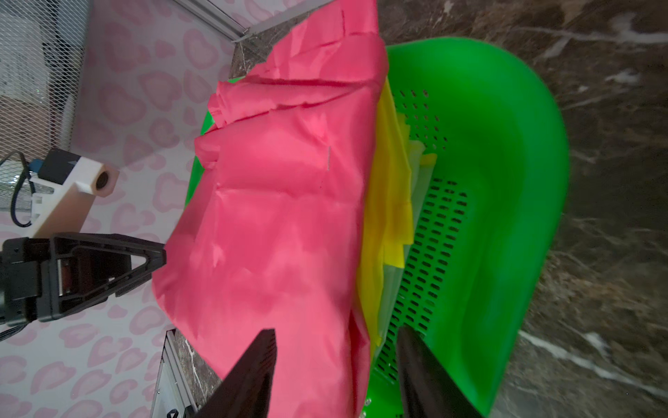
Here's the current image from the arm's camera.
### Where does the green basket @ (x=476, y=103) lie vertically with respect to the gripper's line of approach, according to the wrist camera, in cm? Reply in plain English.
The TCP, moving up or down in the tool frame to center on the green basket @ (x=476, y=103), needs to go 8.0 centimetres up.

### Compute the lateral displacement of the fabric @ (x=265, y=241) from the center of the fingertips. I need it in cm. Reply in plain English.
The lateral shift required before the jaws line up with the fabric @ (x=265, y=241) is 4.3 centimetres left.

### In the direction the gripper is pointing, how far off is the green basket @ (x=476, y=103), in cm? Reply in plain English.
Only counting the approach direction, the green basket @ (x=476, y=103) is forward of the fingertip plane by 6.3 centimetres.

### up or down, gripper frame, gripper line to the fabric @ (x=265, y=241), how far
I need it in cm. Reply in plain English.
Viewed through the wrist-mounted camera, the fabric @ (x=265, y=241) is displaced vertically from the gripper's boresight by 0.5 centimetres up.

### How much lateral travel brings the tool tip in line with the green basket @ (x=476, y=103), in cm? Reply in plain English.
Measured sideways from the fingers, the position of the green basket @ (x=476, y=103) is 7.1 centimetres right.

